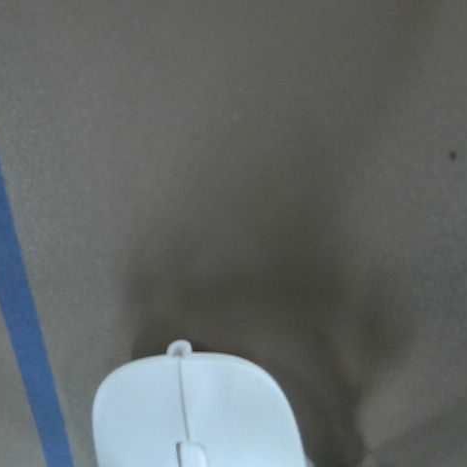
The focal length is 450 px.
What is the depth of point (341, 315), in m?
0.118
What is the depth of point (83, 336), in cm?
13.2
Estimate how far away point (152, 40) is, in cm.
8.9
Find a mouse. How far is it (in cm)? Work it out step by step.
Pixel: (197, 413)
Edges: (93, 403), (288, 403)
Apparent size = 288 - 93 = 195 px
Real size ≈ 5.3 cm
Distance from the camera = focal length × real size / apparent size = 450 × 5.3 / 195 = 12.2 cm
